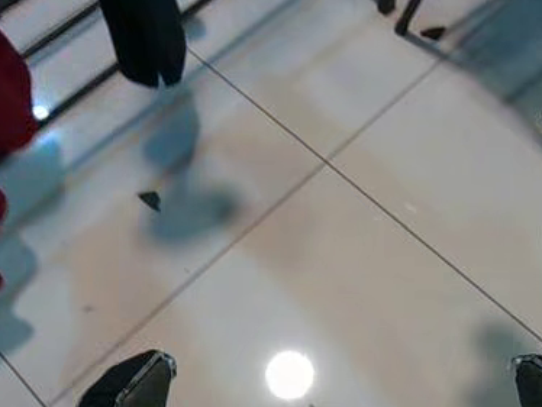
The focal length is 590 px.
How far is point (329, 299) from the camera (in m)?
0.823
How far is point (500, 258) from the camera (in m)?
0.844
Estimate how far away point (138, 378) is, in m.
0.094
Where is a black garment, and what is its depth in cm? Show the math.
Location: (157, 38)
Endpoints: (108, 22), (175, 4)
Size in the image = sqrt((175 - 108)^2 + (22 - 4)^2) = 69 px
Real size: about 7.6 cm
Distance from the camera = focal length * real size / size in the image = 590 * 7.6 / 69 = 65.0 cm
